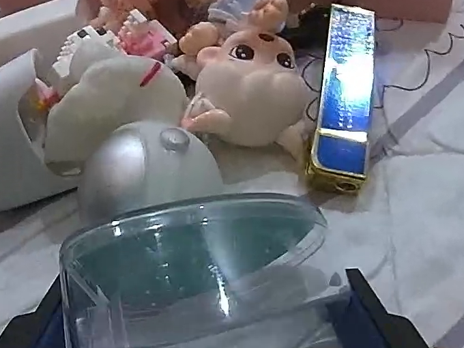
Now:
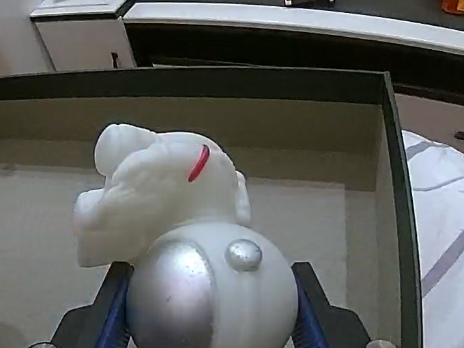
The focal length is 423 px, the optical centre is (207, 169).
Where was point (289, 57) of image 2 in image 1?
out of view
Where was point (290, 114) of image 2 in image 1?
out of view
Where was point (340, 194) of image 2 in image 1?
out of view
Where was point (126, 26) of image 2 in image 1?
out of view
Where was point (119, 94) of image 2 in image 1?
out of view
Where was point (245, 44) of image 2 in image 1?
out of view
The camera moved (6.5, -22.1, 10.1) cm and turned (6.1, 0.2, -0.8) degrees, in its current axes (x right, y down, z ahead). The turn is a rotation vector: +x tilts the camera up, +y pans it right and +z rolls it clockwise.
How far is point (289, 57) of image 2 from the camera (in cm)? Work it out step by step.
Match in image 1: out of view, so can't triangulate
Depth ≈ 94.4 cm
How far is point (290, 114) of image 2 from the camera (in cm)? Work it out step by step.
Match in image 1: out of view, so can't triangulate
Depth ≈ 21.3 cm
